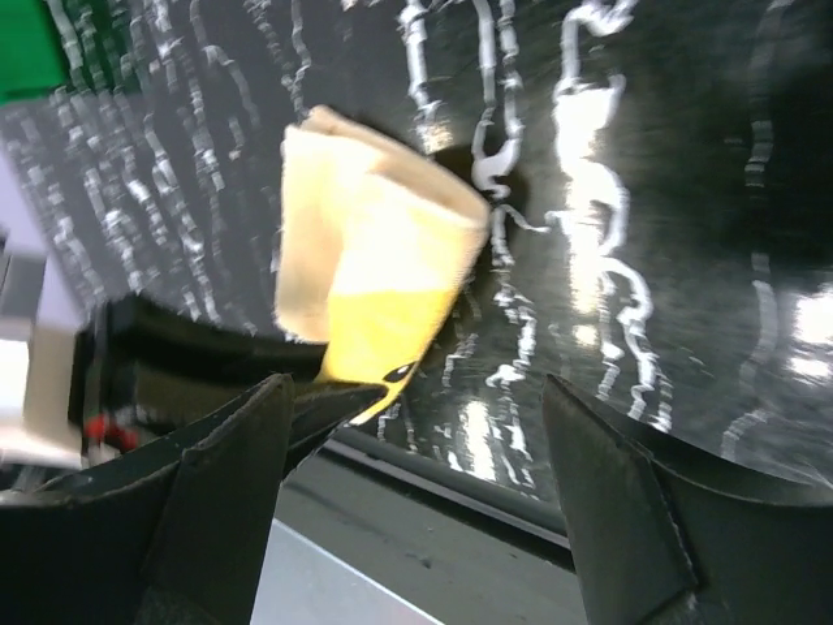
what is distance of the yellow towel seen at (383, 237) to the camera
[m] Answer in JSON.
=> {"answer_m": 0.214}
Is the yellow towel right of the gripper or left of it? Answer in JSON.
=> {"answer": "left"}
